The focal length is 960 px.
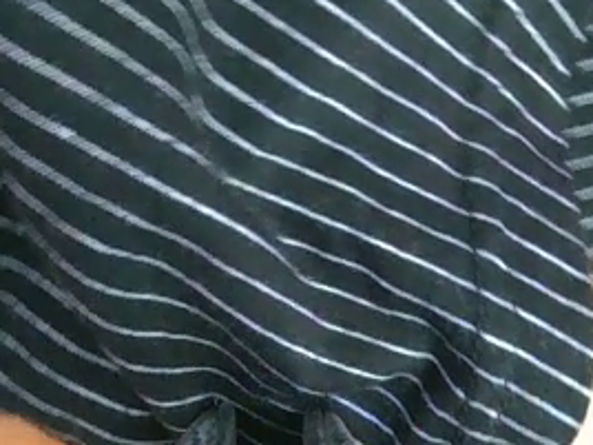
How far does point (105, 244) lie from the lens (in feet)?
0.402

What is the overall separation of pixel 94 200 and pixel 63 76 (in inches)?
0.61

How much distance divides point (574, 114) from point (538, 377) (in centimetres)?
4.0

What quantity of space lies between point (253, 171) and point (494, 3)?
0.041 metres

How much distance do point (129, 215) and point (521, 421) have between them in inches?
2.66

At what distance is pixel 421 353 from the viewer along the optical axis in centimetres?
13.7

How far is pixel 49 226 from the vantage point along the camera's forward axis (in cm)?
12.1

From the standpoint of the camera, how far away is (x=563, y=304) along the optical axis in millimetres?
146

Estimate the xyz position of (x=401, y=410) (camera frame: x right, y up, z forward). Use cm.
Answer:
(1.5, -2.7, 13.7)

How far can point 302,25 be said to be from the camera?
0.127m

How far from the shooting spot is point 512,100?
0.460 ft

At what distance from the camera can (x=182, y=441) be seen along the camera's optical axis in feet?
0.407

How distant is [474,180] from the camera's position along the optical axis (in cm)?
13.8

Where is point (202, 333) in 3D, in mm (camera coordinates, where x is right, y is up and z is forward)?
(-13, -15, 128)

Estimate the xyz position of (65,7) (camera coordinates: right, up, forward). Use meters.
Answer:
(-0.027, 0.025, 0.115)

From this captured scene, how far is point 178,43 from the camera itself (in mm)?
122
